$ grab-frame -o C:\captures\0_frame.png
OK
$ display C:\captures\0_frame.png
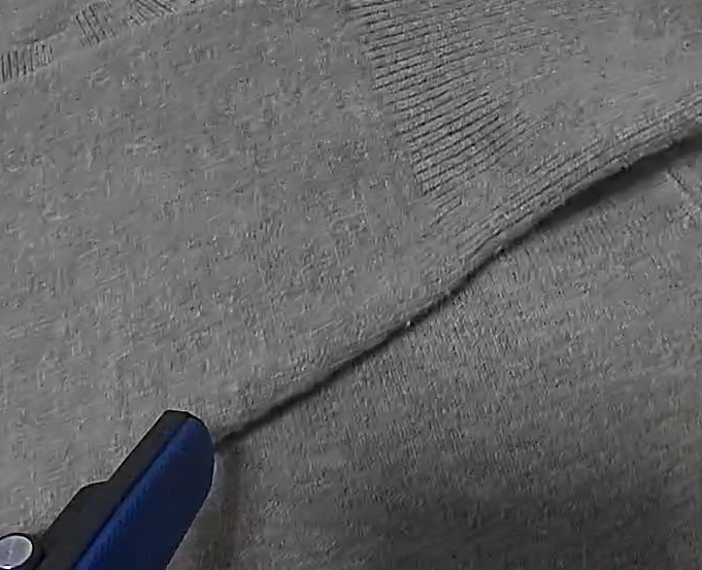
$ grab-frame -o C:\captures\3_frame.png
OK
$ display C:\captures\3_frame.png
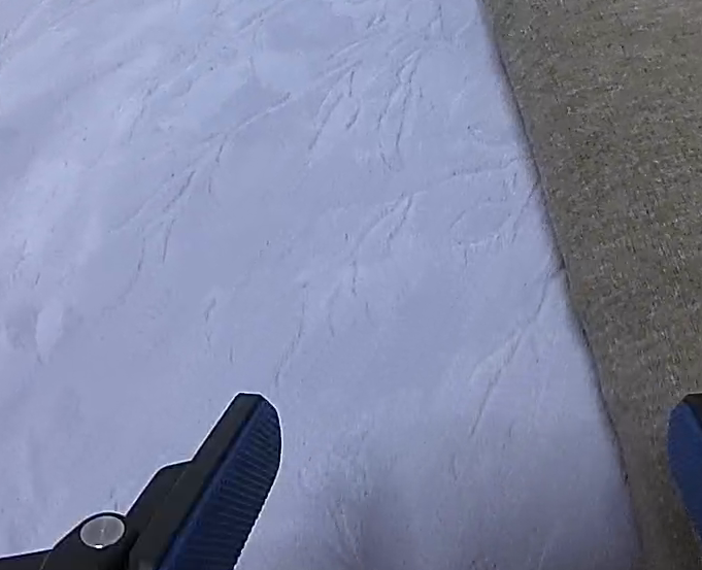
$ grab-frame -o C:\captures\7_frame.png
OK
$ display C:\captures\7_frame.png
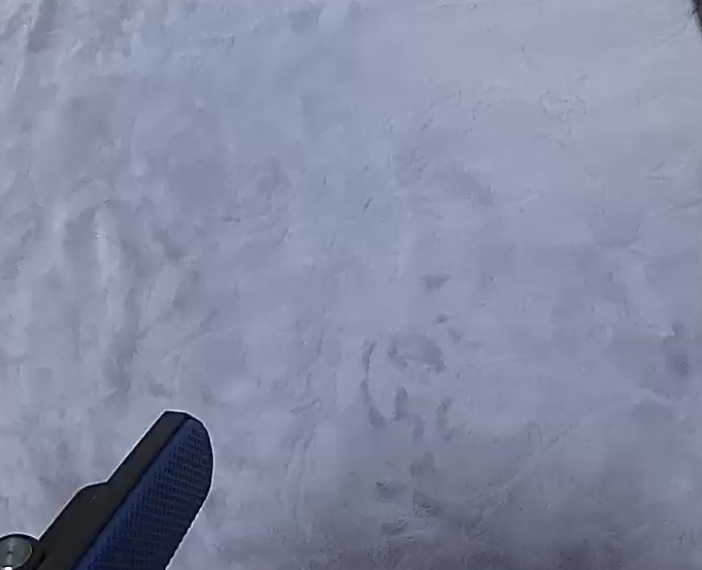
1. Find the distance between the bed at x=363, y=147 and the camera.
approx. 30.0 cm
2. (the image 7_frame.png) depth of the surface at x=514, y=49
approx. 29.4 cm
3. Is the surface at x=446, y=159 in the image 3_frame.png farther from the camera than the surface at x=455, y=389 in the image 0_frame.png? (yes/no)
yes
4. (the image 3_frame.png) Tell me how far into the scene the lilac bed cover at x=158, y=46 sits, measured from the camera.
approx. 26.1 cm
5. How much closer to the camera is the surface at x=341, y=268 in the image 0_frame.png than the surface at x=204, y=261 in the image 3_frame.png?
8.4 cm
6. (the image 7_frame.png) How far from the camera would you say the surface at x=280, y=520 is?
approx. 27.3 cm
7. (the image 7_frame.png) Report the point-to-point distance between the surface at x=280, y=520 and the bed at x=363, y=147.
approx. 17.8 cm
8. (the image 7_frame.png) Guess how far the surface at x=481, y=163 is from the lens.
approx. 28.6 cm
